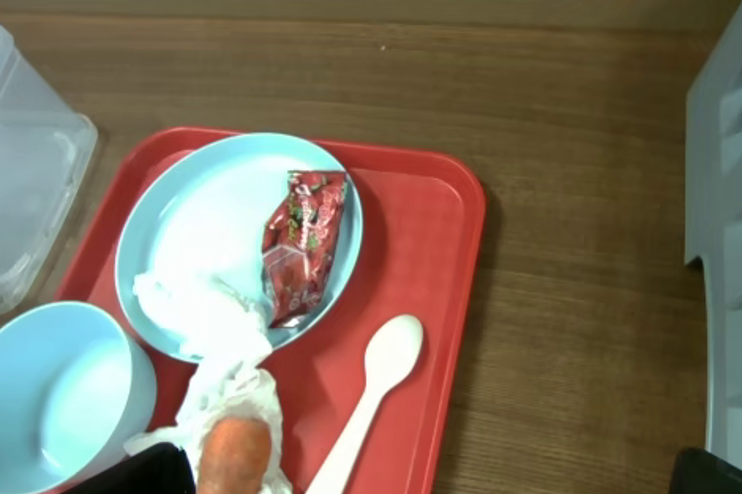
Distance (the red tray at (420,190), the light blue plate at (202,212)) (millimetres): 171
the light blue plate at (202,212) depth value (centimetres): 39.9
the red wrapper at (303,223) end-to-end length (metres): 0.116
